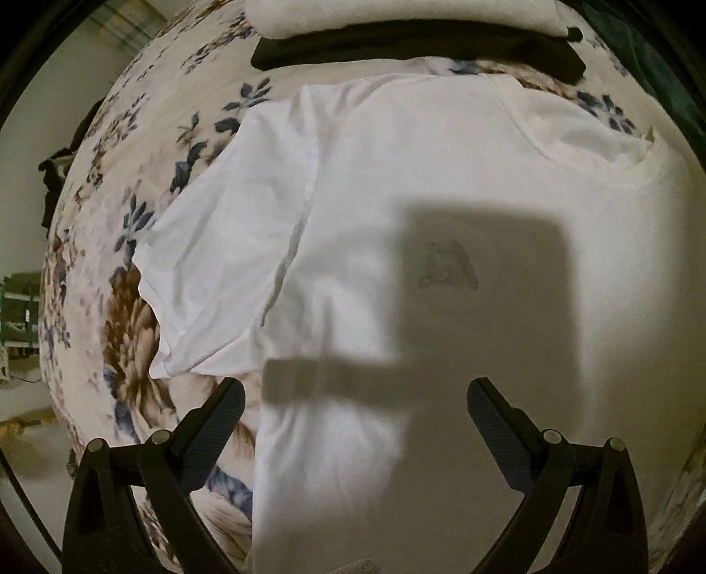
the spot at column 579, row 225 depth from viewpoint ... 5 inches
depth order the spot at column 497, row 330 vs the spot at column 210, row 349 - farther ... The spot at column 210, row 349
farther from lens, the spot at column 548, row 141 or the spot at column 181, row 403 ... The spot at column 181, row 403
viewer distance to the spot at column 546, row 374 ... 5 inches
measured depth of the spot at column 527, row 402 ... 5 inches
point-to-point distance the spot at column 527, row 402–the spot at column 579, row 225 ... 4 inches
